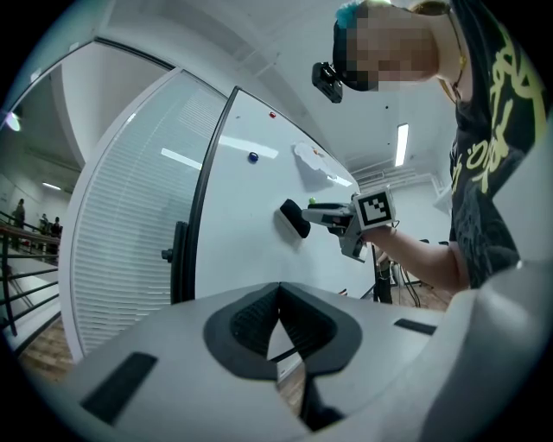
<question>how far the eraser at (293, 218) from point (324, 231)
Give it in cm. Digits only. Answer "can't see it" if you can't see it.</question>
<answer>19.8</answer>
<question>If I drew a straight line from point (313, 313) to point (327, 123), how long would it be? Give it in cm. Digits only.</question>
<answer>358.5</answer>
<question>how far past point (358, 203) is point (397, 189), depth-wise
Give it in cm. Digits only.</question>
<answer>294.3</answer>
